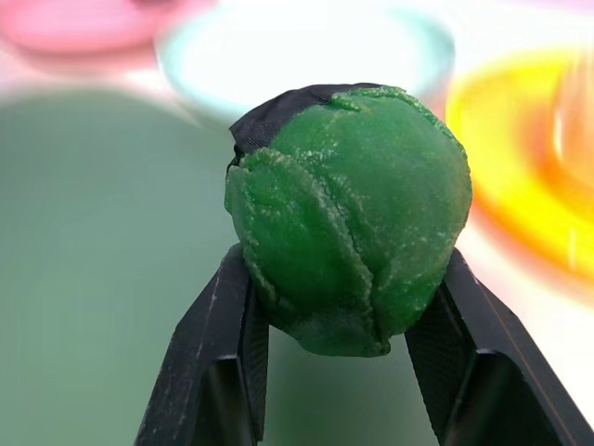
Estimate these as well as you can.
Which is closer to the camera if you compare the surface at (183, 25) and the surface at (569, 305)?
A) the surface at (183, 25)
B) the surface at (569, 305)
B
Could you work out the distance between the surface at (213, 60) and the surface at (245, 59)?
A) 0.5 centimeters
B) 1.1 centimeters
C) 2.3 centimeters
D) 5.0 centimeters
C
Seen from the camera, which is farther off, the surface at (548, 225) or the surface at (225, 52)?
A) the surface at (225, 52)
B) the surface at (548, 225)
A
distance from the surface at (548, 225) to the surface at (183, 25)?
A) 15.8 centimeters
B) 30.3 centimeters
B
